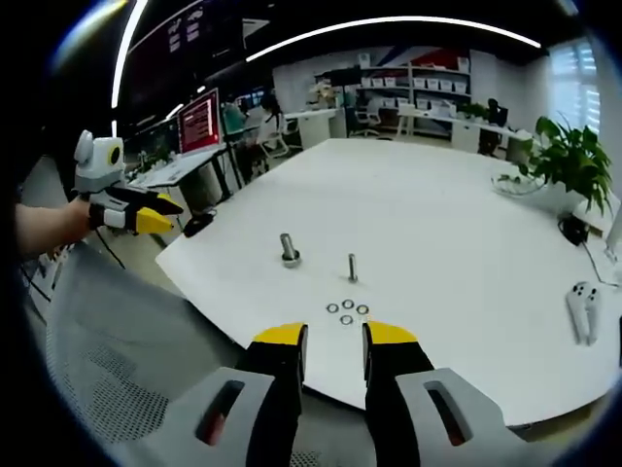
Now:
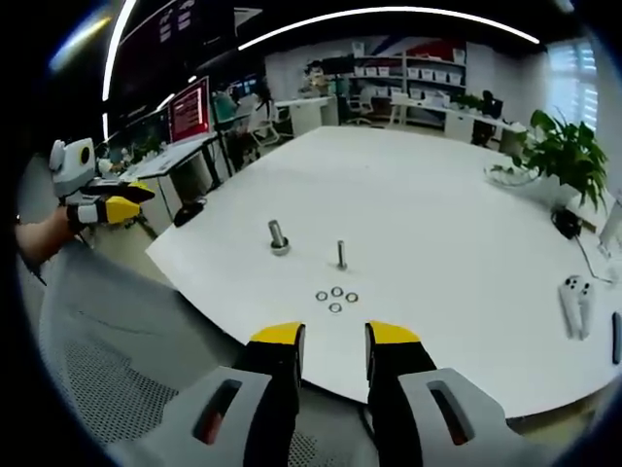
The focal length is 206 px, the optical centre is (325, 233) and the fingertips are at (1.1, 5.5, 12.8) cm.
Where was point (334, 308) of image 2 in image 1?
[345, 320]
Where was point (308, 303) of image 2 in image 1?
[319, 314]
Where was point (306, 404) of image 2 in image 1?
[313, 412]
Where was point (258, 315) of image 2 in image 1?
[265, 322]
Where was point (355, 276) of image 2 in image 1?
[365, 289]
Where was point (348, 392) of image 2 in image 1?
[355, 401]
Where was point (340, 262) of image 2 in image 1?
[351, 274]
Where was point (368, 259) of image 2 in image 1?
[378, 271]
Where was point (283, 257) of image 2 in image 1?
[294, 269]
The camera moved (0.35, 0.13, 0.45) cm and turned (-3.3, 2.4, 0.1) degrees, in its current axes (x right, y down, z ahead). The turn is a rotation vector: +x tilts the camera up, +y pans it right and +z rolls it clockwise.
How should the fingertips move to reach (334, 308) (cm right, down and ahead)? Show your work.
Match in image 1: (345, 320)
Lens distortion: small
Corrected for the turn = (345, 320) rotated by (3.3, -2.4, -0.1) degrees = (336, 306)
Parallax in x = 336 - 334 = 2 px, too small to triangulate
Depth by eye ~ 28.8 cm
Right of the camera ~ 1.3 cm
Down from the camera ~ 11.1 cm
From the fingertips = (right, down, depth) - fingertips = (1.3, 11.1, 28.8) - (1.1, 5.5, 12.8) = (0.2, 5.6, 16.0) cm
Would closing now pinch that exact spot? no
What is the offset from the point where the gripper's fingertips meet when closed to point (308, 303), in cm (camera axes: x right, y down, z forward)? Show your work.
Match in image 1: (319, 314)
Lens distortion: small
Corrected for the turn = (319, 314) rotated by (3.3, -2.4, -0.1) degrees = (311, 301)
Parallax in x = 311 - 308 = 3 px, too small to triangulate
Depth by eye ~ 30.0 cm
Right of the camera ~ -2.6 cm
Down from the camera ~ 10.6 cm
From the fingertips = (right, down, depth) - fingertips = (-2.6, 10.6, 30.0) - (1.1, 5.5, 12.8) = (-3.7, 5.1, 17.2) cm
Would closing now pinch that exact spot? no
